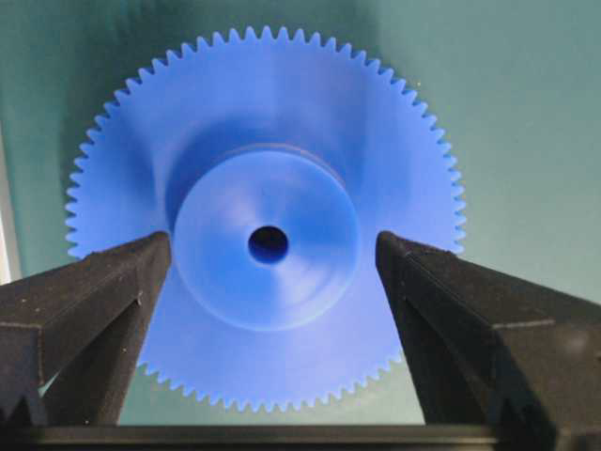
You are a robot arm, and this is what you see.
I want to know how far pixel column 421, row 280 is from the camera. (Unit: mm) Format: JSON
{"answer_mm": 130}

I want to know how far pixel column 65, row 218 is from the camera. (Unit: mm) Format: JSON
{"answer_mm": 209}

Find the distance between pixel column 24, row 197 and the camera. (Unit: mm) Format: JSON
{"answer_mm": 207}

